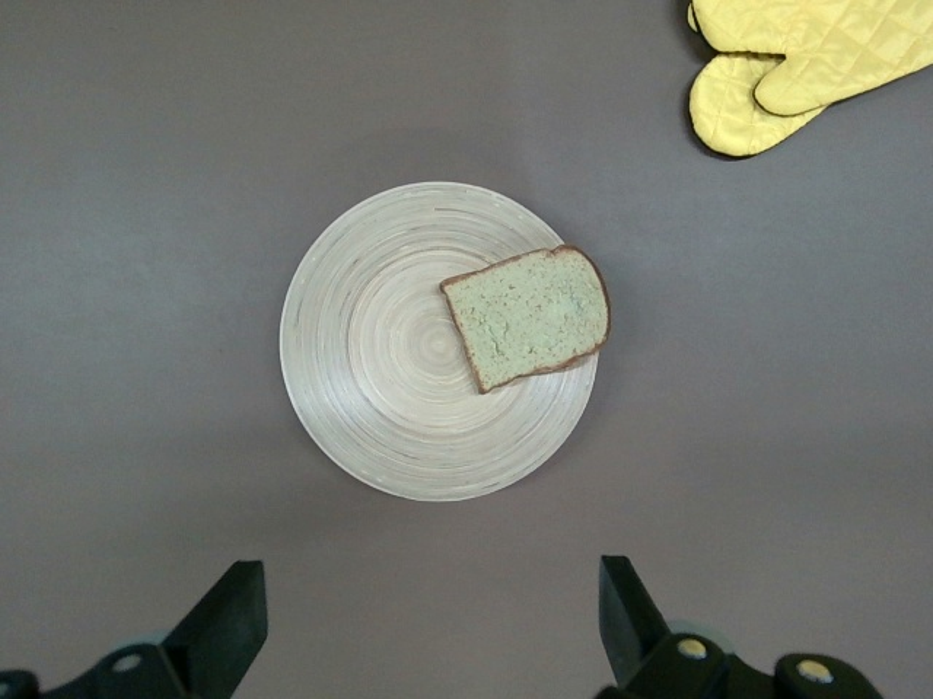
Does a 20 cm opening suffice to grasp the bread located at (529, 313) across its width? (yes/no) yes
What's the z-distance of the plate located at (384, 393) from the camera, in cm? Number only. 56.3
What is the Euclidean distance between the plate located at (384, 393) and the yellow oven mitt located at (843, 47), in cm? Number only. 54.0
